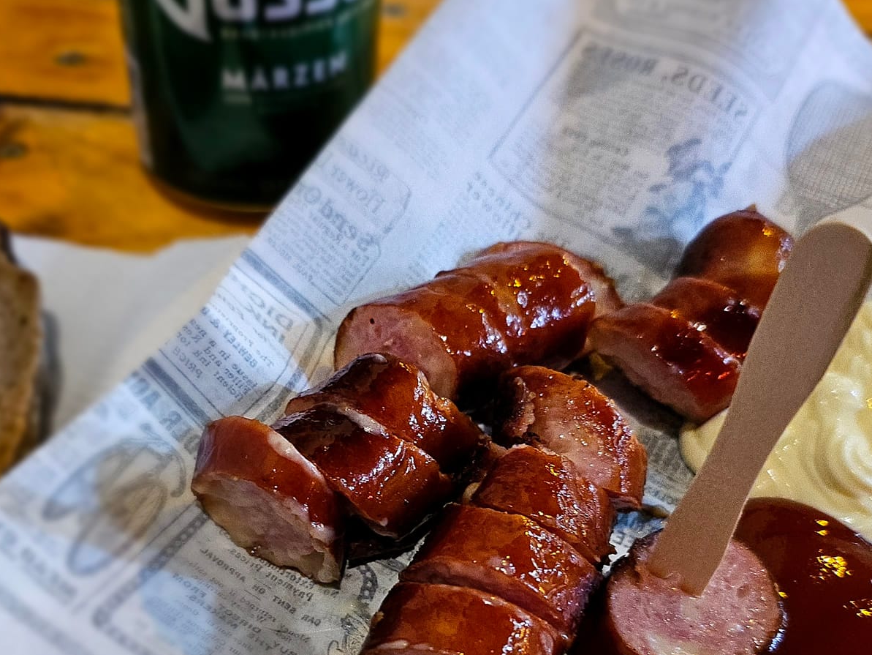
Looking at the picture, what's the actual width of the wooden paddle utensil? The wooden paddle utensil: about 0.009 m.
